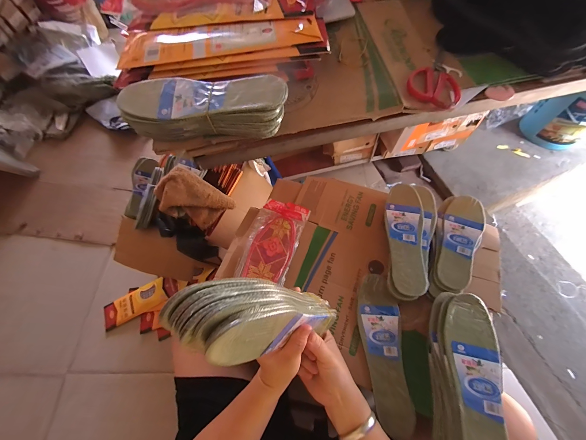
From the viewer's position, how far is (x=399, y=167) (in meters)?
1.270

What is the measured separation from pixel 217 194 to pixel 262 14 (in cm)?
47.2

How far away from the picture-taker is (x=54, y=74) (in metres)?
1.427

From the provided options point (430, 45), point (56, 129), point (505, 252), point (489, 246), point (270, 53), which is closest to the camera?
point (270, 53)

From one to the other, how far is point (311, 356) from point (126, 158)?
1.545 metres

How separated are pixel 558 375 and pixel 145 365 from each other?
1.489m

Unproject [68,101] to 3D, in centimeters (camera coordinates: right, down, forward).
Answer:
(-131.5, -69.4, 144.4)

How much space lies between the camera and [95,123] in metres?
1.423

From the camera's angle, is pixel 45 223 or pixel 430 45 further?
pixel 45 223

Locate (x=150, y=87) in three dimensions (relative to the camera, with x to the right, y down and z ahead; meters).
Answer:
(-0.198, -0.183, 0.342)

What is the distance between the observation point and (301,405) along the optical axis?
55.5 cm

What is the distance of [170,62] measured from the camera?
36.2 centimetres

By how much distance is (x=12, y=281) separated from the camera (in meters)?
1.031

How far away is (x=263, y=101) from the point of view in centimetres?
31.4

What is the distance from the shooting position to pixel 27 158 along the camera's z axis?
132.5cm

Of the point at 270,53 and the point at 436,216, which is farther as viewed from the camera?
the point at 436,216

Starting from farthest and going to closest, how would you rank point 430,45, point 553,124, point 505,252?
point 553,124
point 505,252
point 430,45

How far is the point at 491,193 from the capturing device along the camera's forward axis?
45.33 inches

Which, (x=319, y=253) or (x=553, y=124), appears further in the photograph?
(x=553, y=124)

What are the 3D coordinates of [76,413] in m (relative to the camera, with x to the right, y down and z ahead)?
(-0.764, 0.681, 0.870)

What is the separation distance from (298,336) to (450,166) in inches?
50.18

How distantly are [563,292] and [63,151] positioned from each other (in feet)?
8.575

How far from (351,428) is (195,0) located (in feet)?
2.231
